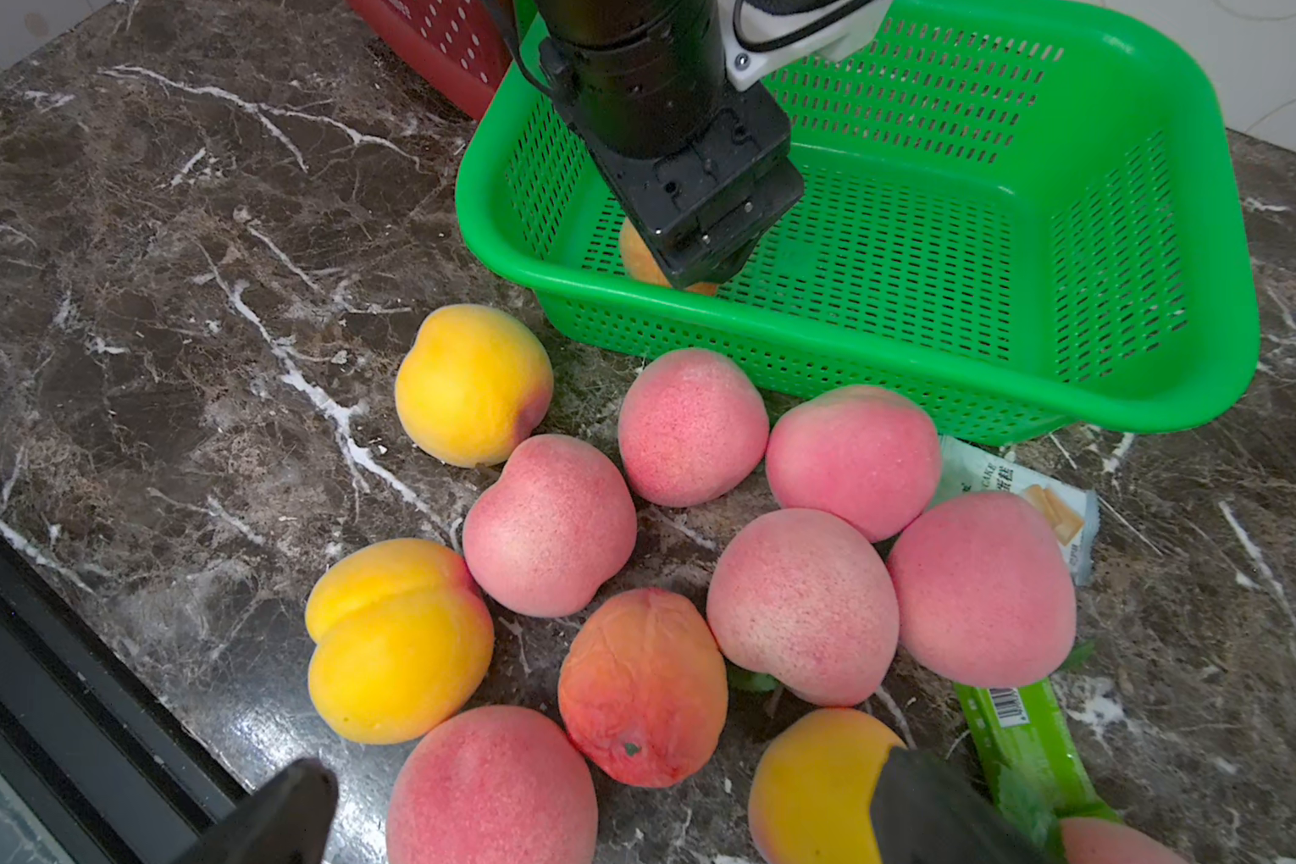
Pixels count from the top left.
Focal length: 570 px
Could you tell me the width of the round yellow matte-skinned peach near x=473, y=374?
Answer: 7.3 centimeters
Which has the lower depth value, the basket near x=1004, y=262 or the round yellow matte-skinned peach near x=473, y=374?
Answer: The round yellow matte-skinned peach
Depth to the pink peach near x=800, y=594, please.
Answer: 22.5 centimeters
